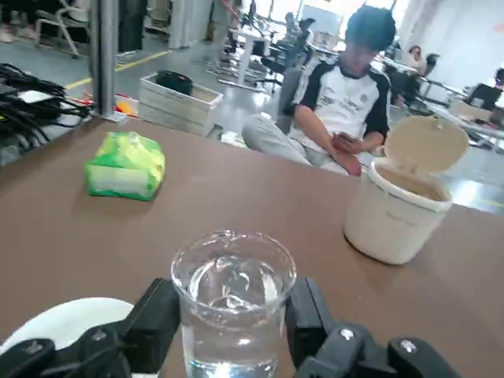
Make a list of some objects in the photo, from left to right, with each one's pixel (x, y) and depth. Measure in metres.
- black cable bundle: [24, 121]; 0.556 m
- office chair: [61, 19]; 3.863 m
- white plate: [64, 324]; 0.261 m
- metal pole: [104, 13]; 0.606 m
- green tissue pack: [131, 164]; 0.469 m
- white storage bin: [194, 113]; 1.714 m
- white plastic bucket: [387, 223]; 0.466 m
- white storage bin: [398, 205]; 0.448 m

